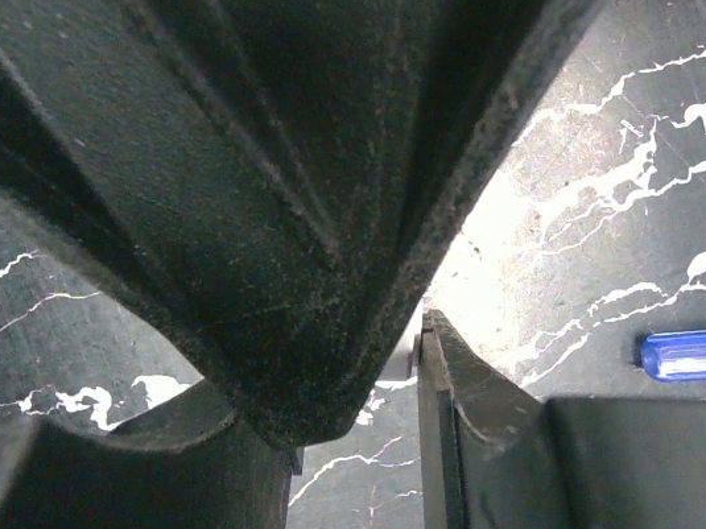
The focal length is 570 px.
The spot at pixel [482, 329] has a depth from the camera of 26.2 centimetres.
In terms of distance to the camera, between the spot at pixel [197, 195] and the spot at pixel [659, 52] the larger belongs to the spot at pixel [659, 52].
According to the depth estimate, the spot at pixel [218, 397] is 8.9 centimetres from the camera.
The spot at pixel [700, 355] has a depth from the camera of 24.7 centimetres.
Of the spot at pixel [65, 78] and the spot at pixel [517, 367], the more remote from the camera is the spot at pixel [517, 367].
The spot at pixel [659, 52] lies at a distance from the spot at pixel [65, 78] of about 26.6 centimetres.
